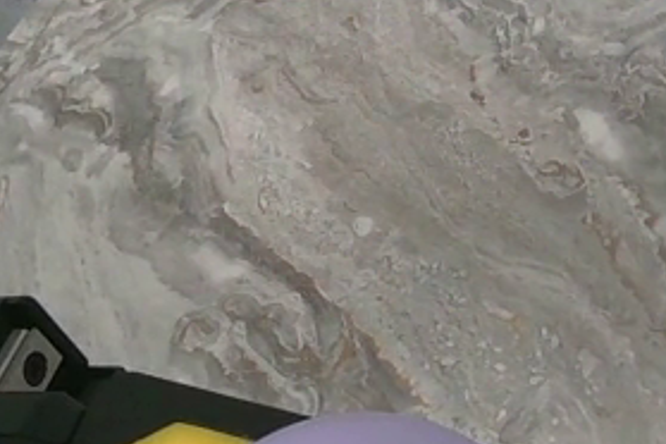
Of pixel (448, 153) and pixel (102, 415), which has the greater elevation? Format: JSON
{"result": "pixel (102, 415)"}

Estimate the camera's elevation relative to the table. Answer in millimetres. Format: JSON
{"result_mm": 353}

